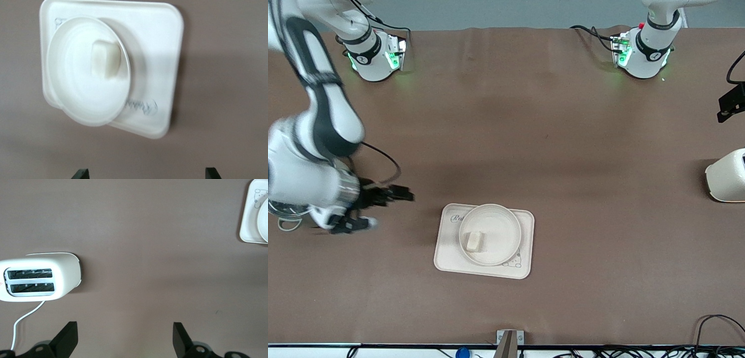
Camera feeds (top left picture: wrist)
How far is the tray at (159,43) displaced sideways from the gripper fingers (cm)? Right by 1.1 cm
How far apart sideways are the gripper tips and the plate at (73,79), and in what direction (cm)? Left by 16.9 cm
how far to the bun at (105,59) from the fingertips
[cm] About 24.5 cm
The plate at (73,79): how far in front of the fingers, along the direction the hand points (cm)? About 25.6 cm
